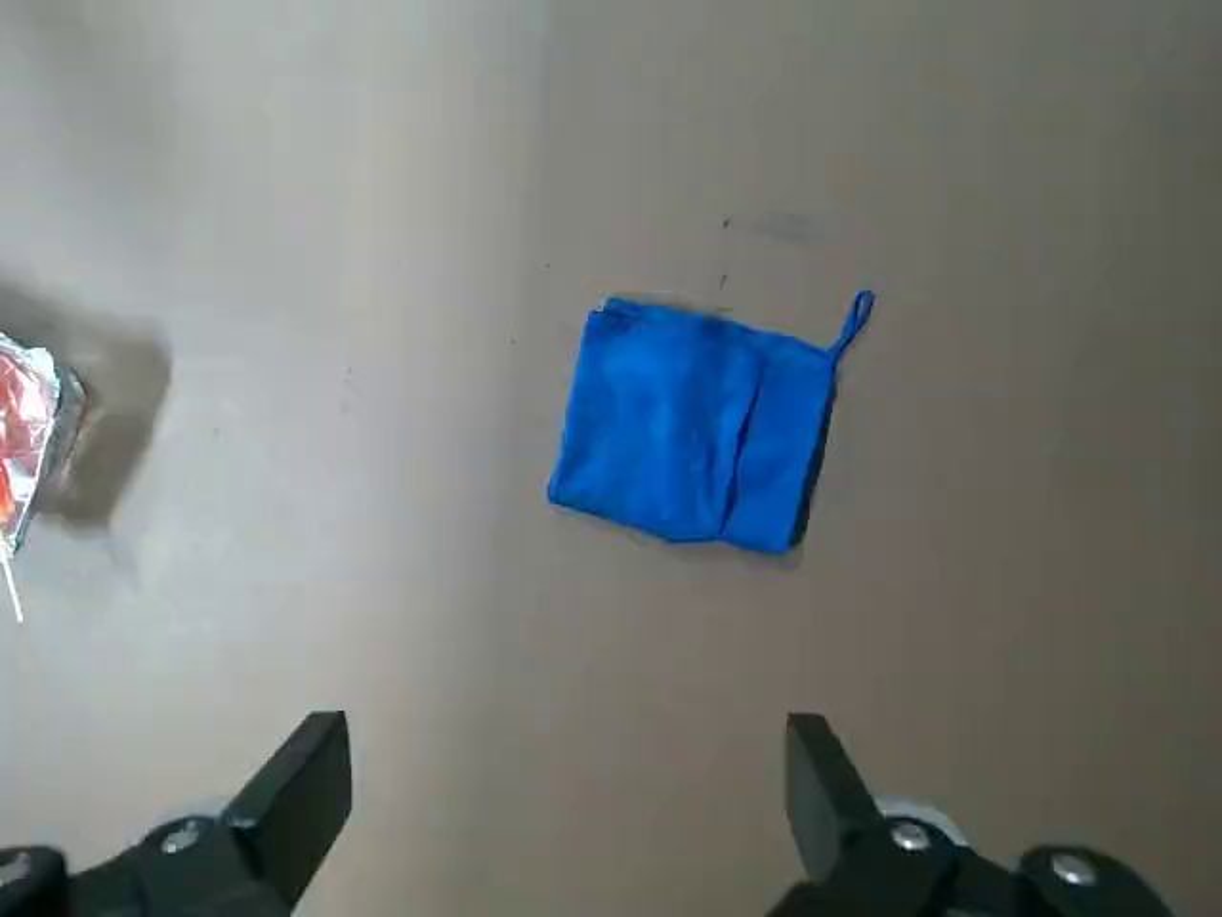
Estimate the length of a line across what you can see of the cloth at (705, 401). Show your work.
Physical size ≈ 17.1 cm
Endpoints: (574, 371), (826, 429)
Size in pixels = √((826 − 574)² + (429 − 371)²) = 259 px
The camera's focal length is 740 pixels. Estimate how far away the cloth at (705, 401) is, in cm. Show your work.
Distance from the camera = focal length × physical size ÷ size in pixels = 740 × 17.1 ÷ 259 = 48.9 cm
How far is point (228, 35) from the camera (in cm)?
48.9
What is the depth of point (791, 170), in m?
0.480
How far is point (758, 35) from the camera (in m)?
0.471
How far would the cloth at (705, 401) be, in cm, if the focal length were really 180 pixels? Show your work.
Distance from the camera = focal length × physical size ÷ size in pixels = 180 × 17.1 ÷ 259 = 11.9 cm
